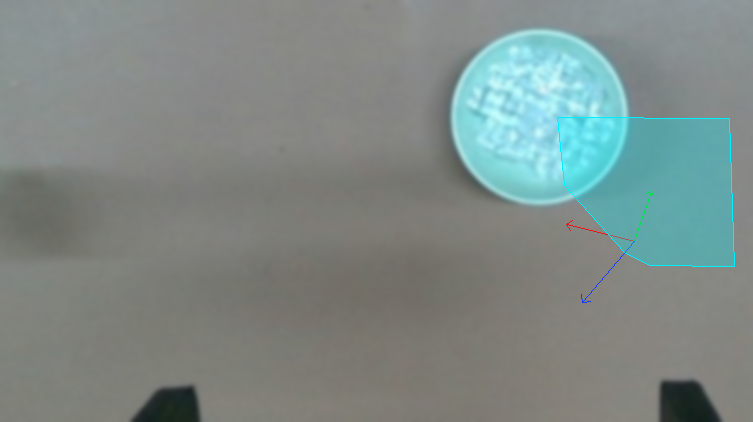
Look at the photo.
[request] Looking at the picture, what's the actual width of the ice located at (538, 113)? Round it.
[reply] 0.11 metres
